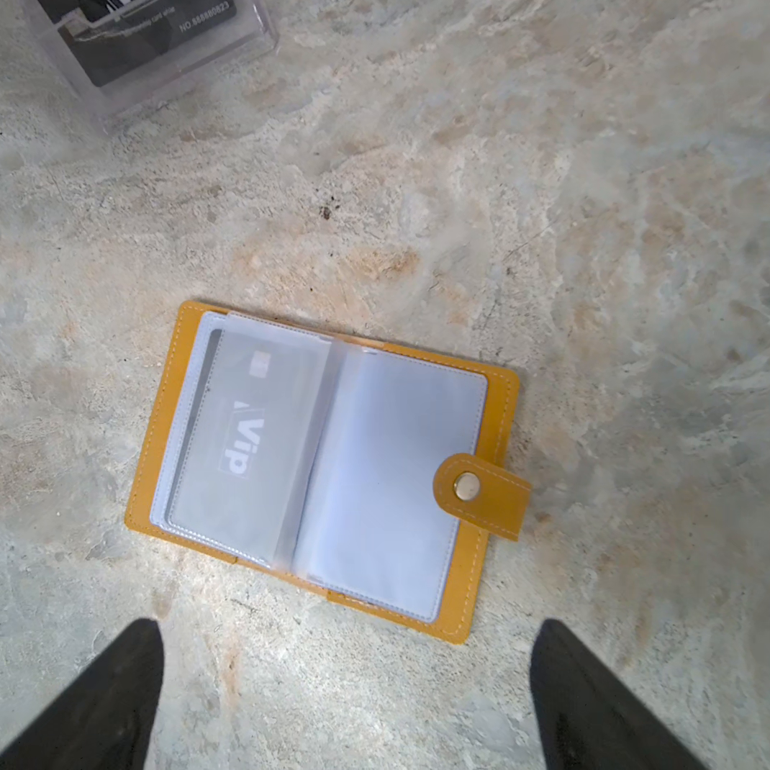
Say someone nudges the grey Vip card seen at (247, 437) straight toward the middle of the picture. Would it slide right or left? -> Right.
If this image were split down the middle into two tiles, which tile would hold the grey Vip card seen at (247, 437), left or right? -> Left.
